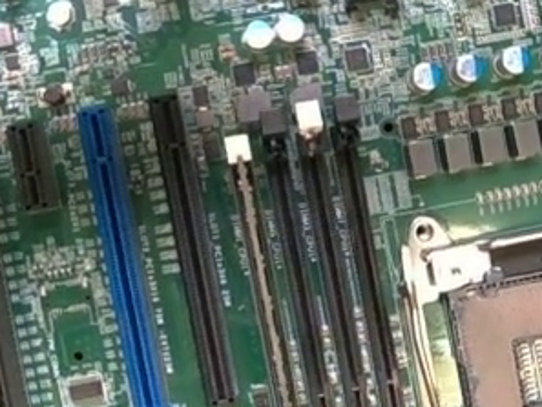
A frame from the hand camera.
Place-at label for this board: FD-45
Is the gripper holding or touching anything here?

Nothing that I can see; no gripper in view

If you measured straight from the point seen at (260, 291) to the spot at (453, 126) with a ruler, what would you get? A rough figure will do.

Approximately 8 cm.

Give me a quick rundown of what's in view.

It's a close-up of a green computer motherboard. A blue slot and several black slots run down the left and middle, next to a group of narrow slots with black and white end latches. Part of a metal-framed CPU socket is at the lower right, with round silver-and-blue capacitors along the top.

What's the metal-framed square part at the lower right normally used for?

Holding a processor

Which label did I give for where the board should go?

The board should go to FD-45.

